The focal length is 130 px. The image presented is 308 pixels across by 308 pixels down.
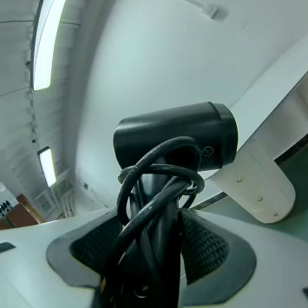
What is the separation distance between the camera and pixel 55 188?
2.874 m

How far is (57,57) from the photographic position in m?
1.131

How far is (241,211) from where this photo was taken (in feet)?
3.682

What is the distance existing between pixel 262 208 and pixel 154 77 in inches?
52.53

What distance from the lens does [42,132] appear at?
5.612ft

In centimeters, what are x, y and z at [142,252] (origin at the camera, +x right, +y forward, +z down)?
(-0.8, 7.8, 6.7)

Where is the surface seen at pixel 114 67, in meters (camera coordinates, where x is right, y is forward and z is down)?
(-0.405, 1.166, -0.898)

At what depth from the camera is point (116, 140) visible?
13.3 cm

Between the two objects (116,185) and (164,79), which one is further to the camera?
(116,185)

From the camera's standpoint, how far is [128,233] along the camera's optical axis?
8.2 centimetres

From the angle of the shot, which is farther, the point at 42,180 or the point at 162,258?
the point at 42,180

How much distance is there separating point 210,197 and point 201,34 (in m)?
1.738

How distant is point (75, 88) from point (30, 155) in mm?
1378

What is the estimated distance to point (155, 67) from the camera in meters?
1.029

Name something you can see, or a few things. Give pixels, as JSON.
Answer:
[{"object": "black cord", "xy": [153, 187]}]

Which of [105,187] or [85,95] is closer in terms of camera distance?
[85,95]

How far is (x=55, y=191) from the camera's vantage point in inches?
115.61

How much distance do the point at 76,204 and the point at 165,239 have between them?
574.4 centimetres
